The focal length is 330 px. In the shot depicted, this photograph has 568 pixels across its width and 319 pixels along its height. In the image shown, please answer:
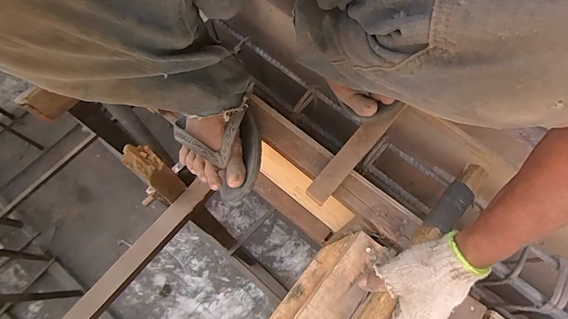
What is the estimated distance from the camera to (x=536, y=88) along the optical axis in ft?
0.630

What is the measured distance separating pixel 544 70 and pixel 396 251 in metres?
0.329

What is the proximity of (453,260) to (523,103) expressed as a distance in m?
0.199

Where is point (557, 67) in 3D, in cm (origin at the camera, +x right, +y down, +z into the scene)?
(14.9, -5.0, 18.1)

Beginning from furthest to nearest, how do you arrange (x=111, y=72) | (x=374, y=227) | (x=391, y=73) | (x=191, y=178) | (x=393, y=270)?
(x=191, y=178), (x=374, y=227), (x=393, y=270), (x=391, y=73), (x=111, y=72)

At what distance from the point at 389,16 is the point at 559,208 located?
230 millimetres

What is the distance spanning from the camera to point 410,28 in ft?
0.667

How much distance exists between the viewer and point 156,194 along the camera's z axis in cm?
90.5

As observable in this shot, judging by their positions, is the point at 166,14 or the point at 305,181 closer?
the point at 166,14

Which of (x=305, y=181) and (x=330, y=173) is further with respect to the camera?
(x=305, y=181)

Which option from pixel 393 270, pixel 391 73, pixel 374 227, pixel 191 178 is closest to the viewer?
pixel 391 73

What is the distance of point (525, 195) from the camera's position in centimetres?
31.1

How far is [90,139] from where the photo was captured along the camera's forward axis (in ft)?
6.874

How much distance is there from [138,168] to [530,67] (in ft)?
2.185

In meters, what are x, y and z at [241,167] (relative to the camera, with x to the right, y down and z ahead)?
(-0.059, 0.012, 0.461)

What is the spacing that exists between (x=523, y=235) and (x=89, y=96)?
402mm

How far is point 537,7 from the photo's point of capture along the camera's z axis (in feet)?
0.557

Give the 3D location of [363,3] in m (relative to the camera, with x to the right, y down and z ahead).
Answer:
(0.062, -0.121, 0.258)

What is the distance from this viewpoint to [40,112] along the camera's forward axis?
3.418ft

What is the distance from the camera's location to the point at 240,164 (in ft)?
1.538

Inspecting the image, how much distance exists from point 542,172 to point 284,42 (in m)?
0.505

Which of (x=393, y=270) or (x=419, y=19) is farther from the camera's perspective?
(x=393, y=270)

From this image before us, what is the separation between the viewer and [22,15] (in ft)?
0.478
